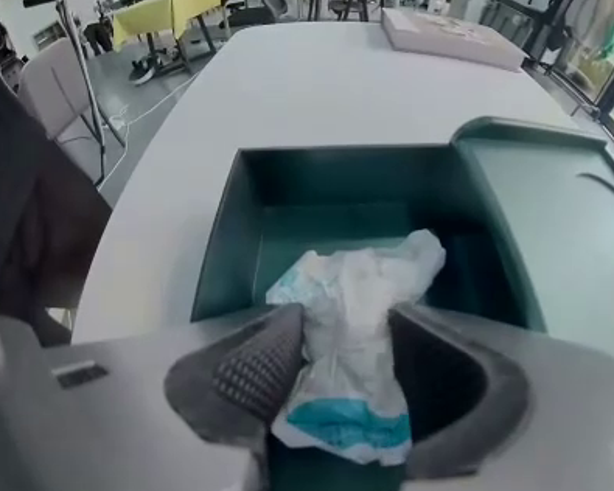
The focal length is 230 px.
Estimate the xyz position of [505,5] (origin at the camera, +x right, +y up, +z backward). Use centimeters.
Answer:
(252.0, 298.1, -129.7)

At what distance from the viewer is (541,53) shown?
53.73 inches

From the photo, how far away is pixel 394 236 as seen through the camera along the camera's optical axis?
0.157m

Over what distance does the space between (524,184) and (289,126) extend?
207 millimetres

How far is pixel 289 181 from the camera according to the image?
0.504 ft

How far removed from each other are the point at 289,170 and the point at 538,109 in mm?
397

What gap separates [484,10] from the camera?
5.473 ft

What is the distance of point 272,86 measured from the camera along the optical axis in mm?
254

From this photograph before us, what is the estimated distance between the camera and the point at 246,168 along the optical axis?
0.143 m

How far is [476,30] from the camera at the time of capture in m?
0.263

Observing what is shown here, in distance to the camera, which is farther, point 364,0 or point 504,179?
point 364,0

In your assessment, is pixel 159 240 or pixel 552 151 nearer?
pixel 552 151

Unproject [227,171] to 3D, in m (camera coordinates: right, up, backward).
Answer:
(-0.071, 0.062, -0.197)

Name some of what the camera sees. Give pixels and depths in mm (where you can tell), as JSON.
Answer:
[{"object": "open green box", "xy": [305, 188], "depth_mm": 159}, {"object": "crumpled white packet", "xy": [352, 292]}]

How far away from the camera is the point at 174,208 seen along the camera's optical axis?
18.5 centimetres

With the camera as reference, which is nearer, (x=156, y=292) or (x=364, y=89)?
(x=156, y=292)

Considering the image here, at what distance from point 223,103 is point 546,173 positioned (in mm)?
317

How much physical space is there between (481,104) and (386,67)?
14.8 cm
